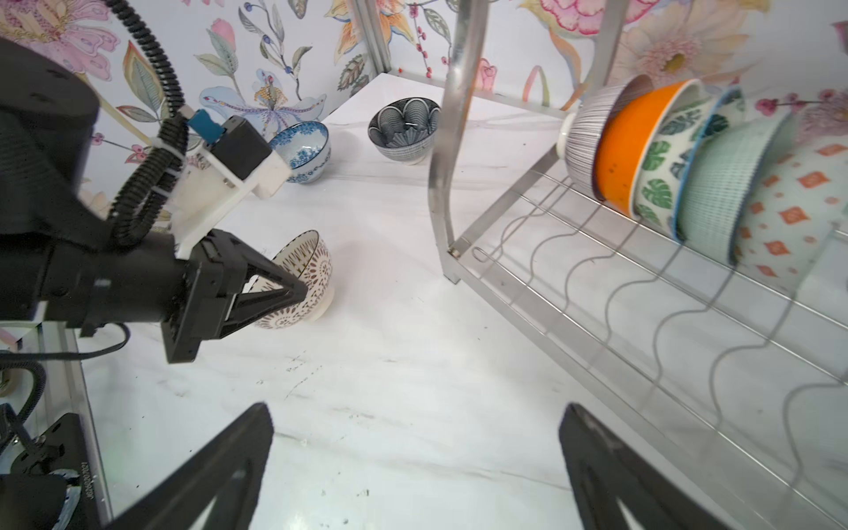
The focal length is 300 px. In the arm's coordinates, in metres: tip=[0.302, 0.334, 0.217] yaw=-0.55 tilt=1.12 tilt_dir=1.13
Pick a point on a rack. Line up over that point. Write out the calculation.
Rack: pixel (713, 359)
Going straight down, the gripper lands at: (461, 462)
Error right in the image: about 0.222 m
Error up in the image: about 0.065 m
Image right, in the arm's axes = (cos(yaw), sin(yaw)) = (cos(-0.55), sin(-0.55)) = (0.853, -0.523)
Image up, in the arm's axes = (-sin(yaw), cos(yaw)) = (0.523, 0.853)
Move = error right * image right + error up * image up = 0.222 * (0.853, -0.523) + 0.065 * (0.523, 0.853) = (0.223, -0.061) m
New position = tip + move = (0.302, 0.334) + (0.223, -0.061) = (0.525, 0.273) m
Distance to move = sqrt(0.223^2 + (-0.061)^2) = 0.231 m
Lined up already (within 0.02 m)? 0.231 >= 0.02, so no
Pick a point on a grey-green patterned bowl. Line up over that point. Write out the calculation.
Grey-green patterned bowl: pixel (728, 162)
Going straight down, the gripper lands at: (461, 462)
Error right in the image: about 0.221 m
Error up in the image: about 0.159 m
Image right, in the arm's axes = (cos(yaw), sin(yaw)) = (cos(-0.55), sin(-0.55)) = (0.853, -0.523)
Image up, in the arm's axes = (-sin(yaw), cos(yaw)) = (0.523, 0.853)
Move = error right * image right + error up * image up = 0.221 * (0.853, -0.523) + 0.159 * (0.523, 0.853) = (0.272, 0.020) m
New position = tip + move = (0.302, 0.334) + (0.272, 0.020) = (0.574, 0.354) m
Distance to move = sqrt(0.272^2 + 0.020^2) = 0.273 m
Lined up already (within 0.02 m)? 0.273 >= 0.02, so no
